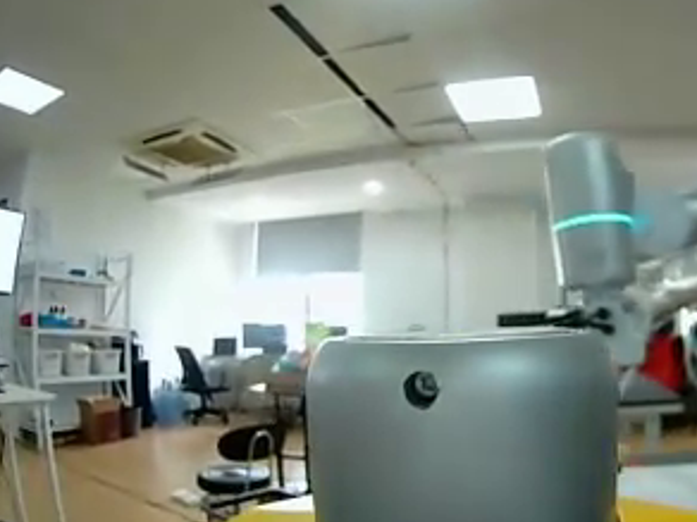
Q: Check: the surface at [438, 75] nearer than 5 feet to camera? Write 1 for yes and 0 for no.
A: 0
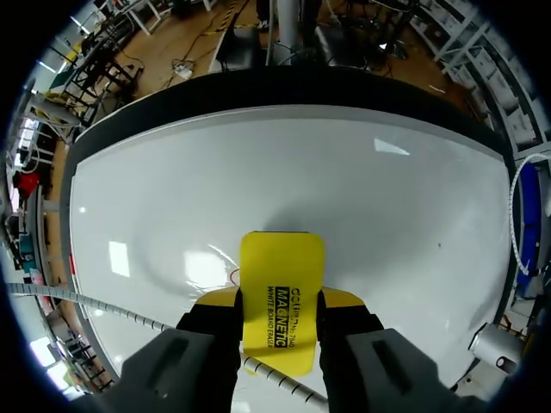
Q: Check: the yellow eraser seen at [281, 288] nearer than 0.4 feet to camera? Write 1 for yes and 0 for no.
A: 1
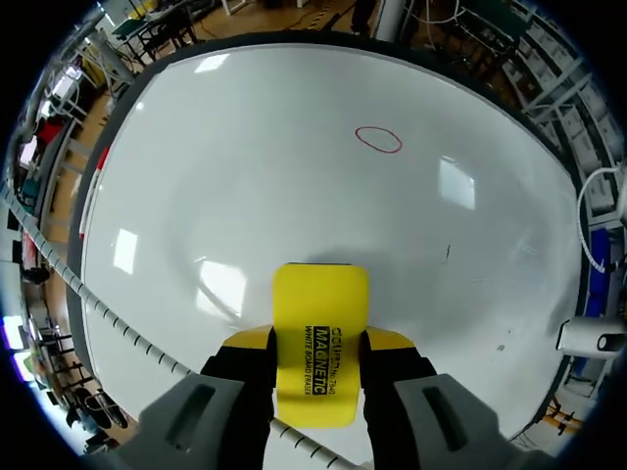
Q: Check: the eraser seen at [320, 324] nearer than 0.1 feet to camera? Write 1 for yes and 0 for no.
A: 0
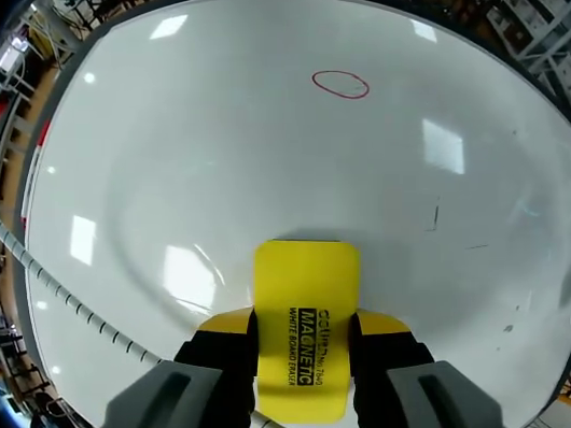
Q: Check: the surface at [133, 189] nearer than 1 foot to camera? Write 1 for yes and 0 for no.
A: 1
